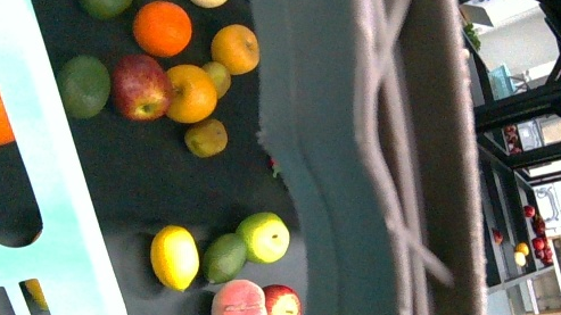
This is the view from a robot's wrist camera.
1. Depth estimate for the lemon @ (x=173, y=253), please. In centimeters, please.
55.1 cm.
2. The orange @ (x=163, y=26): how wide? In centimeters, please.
7.7 cm.
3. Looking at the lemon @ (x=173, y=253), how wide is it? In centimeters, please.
5.7 cm.
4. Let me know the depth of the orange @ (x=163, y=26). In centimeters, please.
60.5 cm.
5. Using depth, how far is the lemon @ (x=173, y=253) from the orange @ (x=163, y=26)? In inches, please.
11.8 in.
